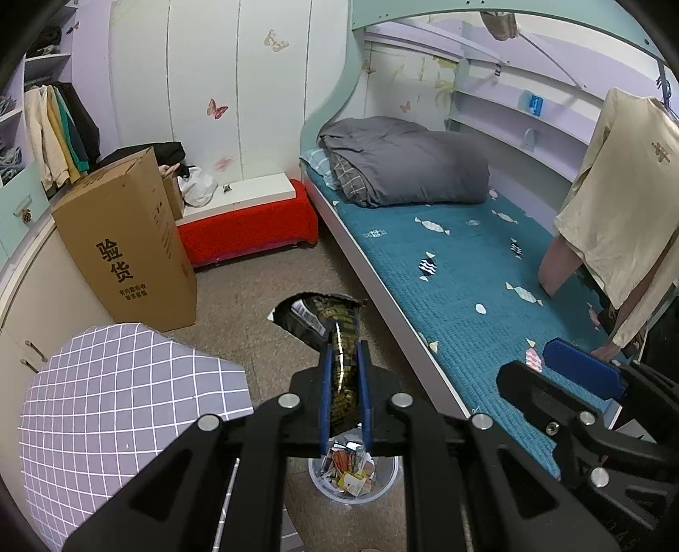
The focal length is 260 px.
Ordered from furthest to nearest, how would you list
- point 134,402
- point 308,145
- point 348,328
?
point 308,145 > point 134,402 > point 348,328

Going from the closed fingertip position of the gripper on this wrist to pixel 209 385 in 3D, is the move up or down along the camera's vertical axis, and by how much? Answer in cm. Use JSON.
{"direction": "down", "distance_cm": 9.9}

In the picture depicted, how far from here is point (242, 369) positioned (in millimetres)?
335

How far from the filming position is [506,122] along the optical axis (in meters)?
1.180

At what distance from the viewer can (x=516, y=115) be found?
108.7 cm

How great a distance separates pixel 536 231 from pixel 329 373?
5.229ft

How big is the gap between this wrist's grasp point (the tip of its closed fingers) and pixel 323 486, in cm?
65.1

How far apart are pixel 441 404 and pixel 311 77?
5.536 feet

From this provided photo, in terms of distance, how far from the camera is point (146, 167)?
0.739 metres

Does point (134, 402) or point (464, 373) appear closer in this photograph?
point (134, 402)

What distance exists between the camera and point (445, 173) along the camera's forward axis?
1.126 meters

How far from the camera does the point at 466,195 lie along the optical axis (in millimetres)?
1233

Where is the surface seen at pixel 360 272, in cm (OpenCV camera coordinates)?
(7.4, -4.4, 105.1)

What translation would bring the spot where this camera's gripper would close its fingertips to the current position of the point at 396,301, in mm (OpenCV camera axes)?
(174, 22, 682)

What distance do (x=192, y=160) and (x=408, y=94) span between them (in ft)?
4.790

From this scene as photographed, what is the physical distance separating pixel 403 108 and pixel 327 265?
1.207 metres

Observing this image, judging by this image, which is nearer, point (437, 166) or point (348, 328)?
point (348, 328)

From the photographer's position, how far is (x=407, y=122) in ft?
4.774

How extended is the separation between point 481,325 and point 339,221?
0.737 metres

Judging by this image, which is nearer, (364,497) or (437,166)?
(364,497)

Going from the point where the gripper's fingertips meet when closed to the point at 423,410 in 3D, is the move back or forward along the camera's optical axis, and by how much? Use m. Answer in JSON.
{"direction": "back", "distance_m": 0.058}

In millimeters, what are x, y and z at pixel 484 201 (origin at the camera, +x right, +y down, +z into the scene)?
(855, -491, 1343)

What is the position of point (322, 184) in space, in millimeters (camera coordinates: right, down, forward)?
(-105, -539, 1346)

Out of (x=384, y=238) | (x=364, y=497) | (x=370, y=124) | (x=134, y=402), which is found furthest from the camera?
(x=370, y=124)

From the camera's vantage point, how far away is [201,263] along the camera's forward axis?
4.417ft

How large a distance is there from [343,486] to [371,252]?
0.814 metres

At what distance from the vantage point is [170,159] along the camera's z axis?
39.82 inches
